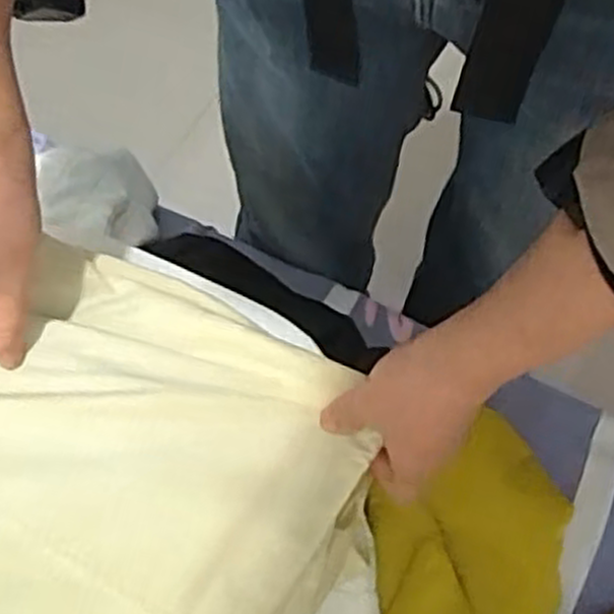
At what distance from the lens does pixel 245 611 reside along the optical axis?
1.305 feet

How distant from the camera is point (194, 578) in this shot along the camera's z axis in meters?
0.397

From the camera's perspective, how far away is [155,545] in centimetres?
39.8

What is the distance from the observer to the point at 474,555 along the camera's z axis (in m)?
0.535

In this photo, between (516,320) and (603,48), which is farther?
(603,48)

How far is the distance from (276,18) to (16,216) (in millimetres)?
199

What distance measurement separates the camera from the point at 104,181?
64.3 centimetres

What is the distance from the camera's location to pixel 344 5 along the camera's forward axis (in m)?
0.389

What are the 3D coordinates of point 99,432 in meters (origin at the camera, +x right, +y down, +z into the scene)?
(-0.104, 0.063, 0.412)

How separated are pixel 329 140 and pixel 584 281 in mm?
292

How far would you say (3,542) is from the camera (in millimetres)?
370

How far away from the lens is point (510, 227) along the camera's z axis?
59.3cm

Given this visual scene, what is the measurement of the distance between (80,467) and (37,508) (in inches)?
1.10

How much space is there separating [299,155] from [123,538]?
12.62 inches

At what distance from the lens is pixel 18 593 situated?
36.3cm

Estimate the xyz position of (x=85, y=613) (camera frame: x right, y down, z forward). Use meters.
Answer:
(-0.100, 0.139, 0.371)

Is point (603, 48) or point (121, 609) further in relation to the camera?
point (603, 48)

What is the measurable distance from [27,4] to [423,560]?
1.311 feet

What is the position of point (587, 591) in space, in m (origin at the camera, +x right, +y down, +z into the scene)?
(0.194, 0.196, 0.553)

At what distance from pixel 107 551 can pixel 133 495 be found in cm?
3.0
